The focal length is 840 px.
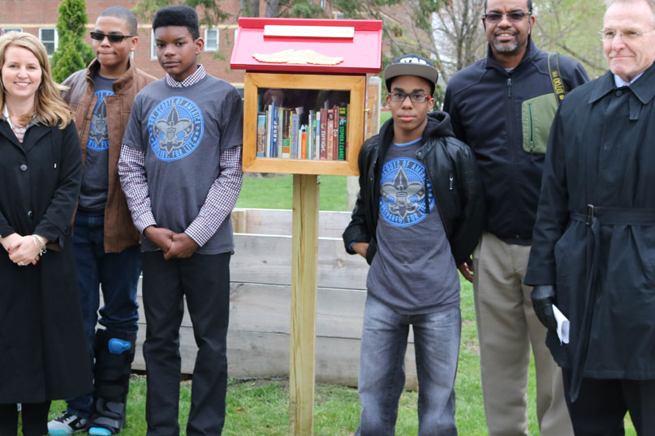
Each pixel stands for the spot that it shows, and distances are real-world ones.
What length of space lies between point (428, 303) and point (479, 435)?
1.37 m

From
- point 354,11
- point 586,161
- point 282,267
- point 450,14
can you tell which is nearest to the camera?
point 586,161

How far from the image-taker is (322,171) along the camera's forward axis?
4.10 meters

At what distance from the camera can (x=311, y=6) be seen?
689 inches

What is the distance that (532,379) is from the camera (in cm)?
572

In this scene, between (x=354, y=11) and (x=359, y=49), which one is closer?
(x=359, y=49)

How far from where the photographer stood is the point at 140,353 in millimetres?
5584

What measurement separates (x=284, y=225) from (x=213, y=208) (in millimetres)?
2831

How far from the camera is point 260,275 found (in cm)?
543

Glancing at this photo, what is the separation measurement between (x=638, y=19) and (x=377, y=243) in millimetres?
1497

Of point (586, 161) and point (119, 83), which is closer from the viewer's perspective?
point (586, 161)

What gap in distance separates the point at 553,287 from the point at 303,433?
1589 millimetres

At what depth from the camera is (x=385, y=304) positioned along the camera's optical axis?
12.9ft

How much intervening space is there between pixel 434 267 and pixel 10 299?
2.03m

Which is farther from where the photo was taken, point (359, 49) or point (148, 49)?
point (148, 49)

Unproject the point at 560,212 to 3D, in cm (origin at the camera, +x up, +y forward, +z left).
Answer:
(2, 348, -95)

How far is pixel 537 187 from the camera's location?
3877 millimetres

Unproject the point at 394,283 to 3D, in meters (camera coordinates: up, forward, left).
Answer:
(-0.30, 3.87, -0.31)

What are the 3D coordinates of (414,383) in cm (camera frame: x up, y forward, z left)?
(-106, 543, -55)

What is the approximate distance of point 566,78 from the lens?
3.95m

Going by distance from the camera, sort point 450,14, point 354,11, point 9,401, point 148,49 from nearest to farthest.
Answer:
point 9,401 → point 450,14 → point 354,11 → point 148,49

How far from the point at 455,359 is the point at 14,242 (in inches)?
84.4

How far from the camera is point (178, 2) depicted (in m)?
19.3
